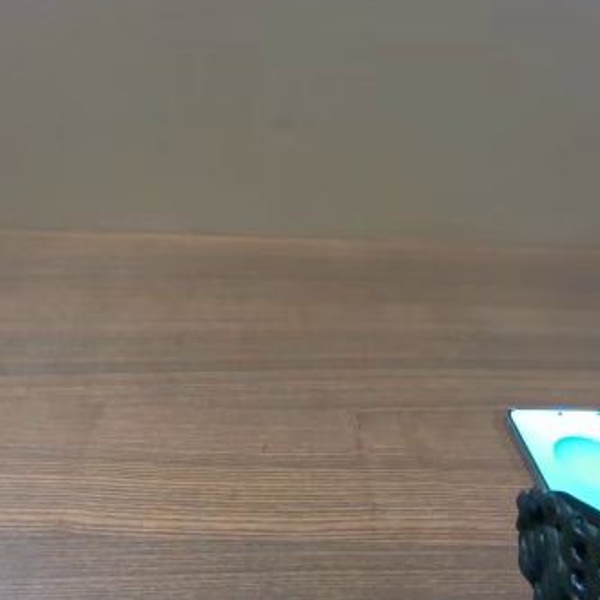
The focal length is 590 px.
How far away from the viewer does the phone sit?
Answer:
About 343 mm
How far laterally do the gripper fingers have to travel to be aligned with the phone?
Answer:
Right: 193 mm
